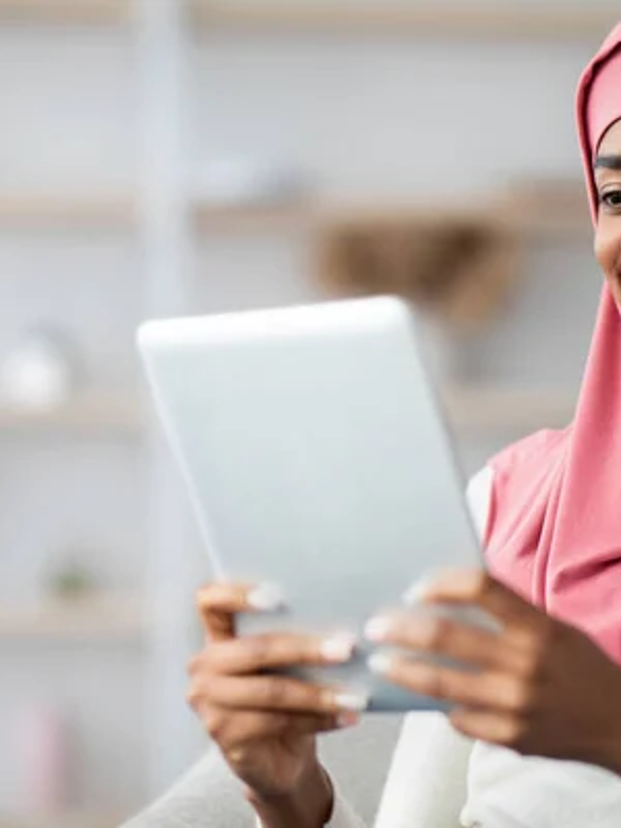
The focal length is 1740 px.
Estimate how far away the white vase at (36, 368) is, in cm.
373.4
